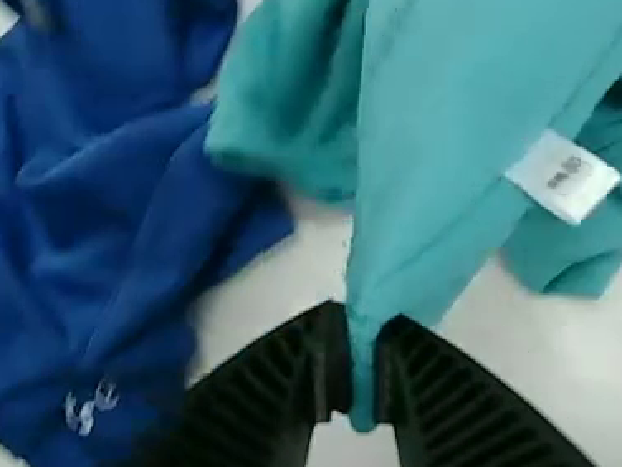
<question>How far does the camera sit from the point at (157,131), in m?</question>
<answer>about 0.291 m</answer>
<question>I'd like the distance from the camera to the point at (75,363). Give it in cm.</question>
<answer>about 31.6 cm</answer>
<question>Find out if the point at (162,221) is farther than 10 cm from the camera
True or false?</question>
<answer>true</answer>
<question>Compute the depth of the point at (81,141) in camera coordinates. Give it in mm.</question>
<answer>about 318 mm</answer>
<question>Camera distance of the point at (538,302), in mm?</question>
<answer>about 268 mm</answer>
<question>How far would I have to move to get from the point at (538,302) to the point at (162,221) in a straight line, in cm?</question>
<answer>about 14.7 cm</answer>
